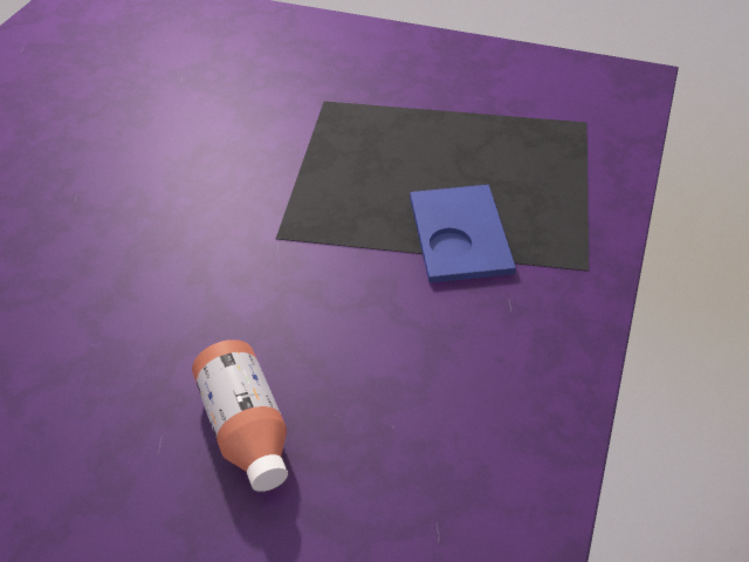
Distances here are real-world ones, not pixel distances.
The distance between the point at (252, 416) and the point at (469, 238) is 32.1 cm.
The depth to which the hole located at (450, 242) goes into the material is 0.8 cm.
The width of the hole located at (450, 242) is 4.4 cm.
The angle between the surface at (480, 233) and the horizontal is 0°.
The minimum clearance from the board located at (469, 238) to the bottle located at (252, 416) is 19.6 cm.
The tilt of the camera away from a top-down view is 43°.
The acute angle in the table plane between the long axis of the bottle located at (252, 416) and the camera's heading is 23°.
